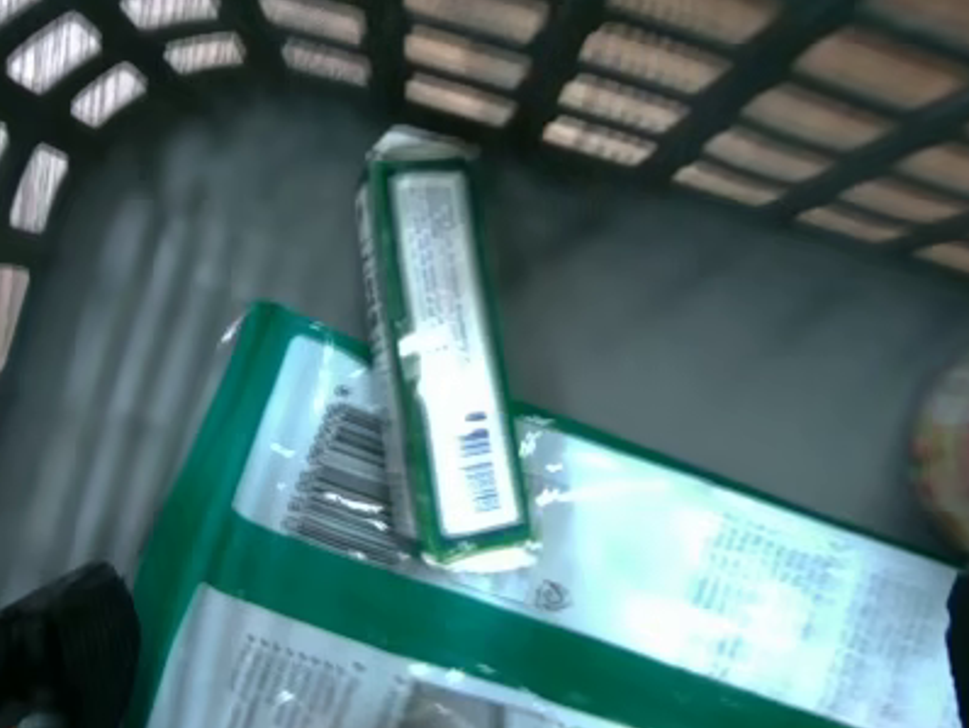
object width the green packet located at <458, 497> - 29 millimetres
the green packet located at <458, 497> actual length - 103 millimetres
